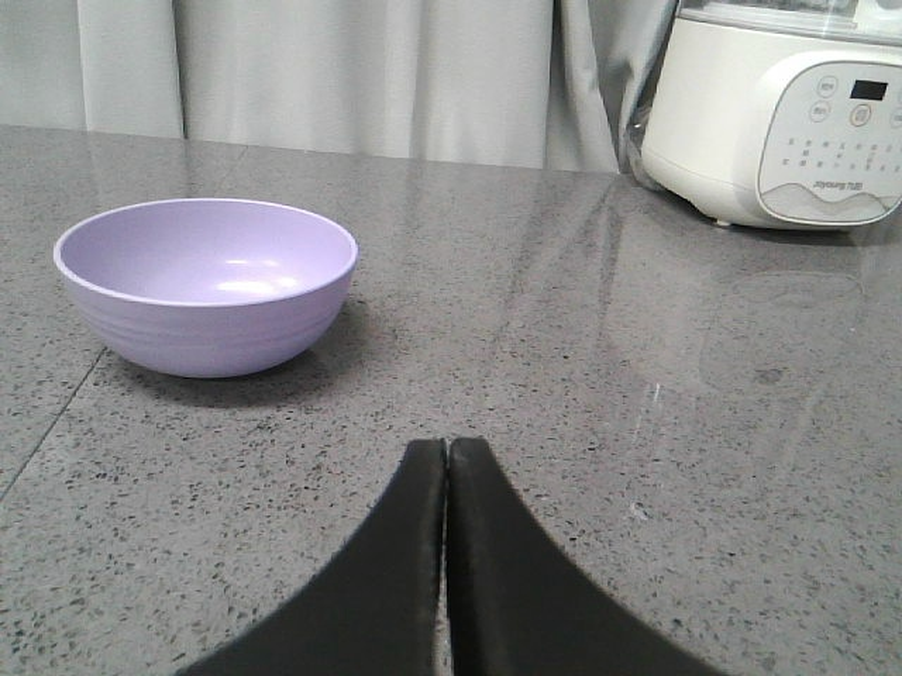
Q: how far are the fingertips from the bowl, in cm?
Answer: 29.8 cm
